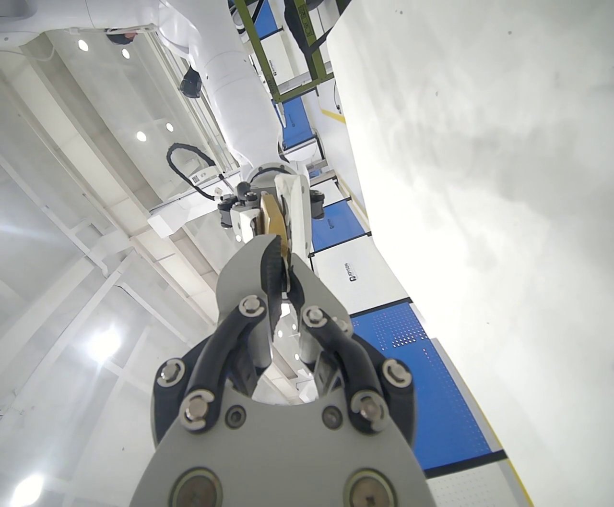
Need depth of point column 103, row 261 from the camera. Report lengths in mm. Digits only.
2701
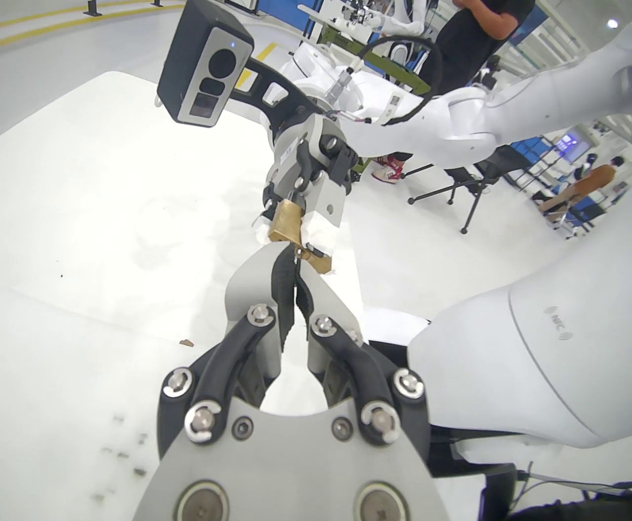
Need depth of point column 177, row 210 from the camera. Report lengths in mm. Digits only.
346
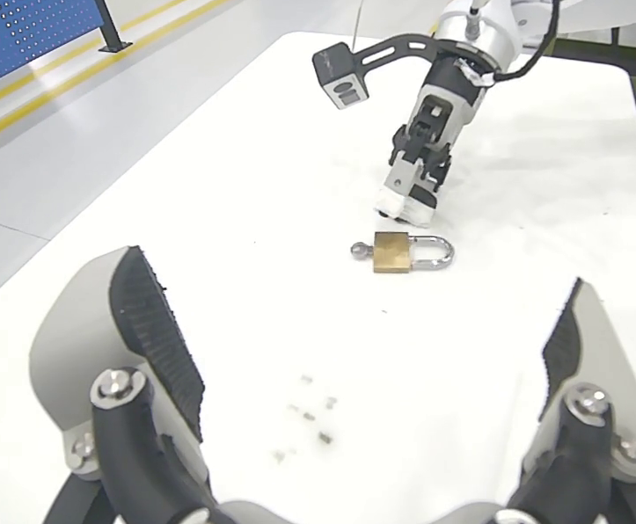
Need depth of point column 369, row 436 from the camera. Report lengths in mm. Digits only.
278
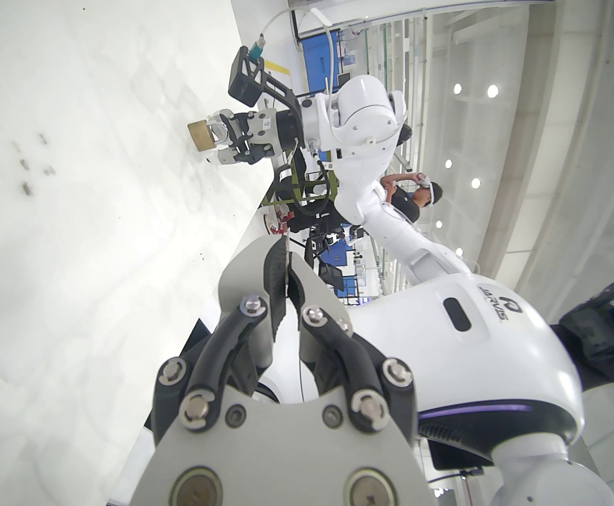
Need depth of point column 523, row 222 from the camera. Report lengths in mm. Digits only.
3693
